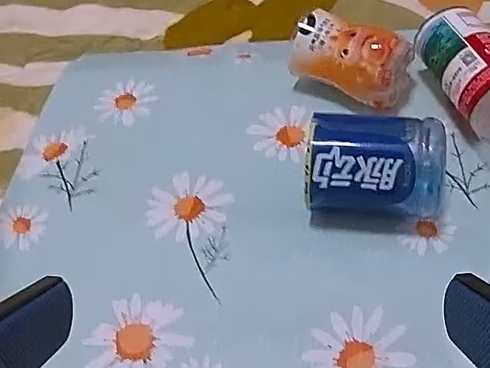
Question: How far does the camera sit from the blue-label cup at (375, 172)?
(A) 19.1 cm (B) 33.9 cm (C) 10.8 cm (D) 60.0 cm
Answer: (B) 33.9 cm

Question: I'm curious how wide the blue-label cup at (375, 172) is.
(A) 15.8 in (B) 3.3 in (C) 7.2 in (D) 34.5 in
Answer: (B) 3.3 in

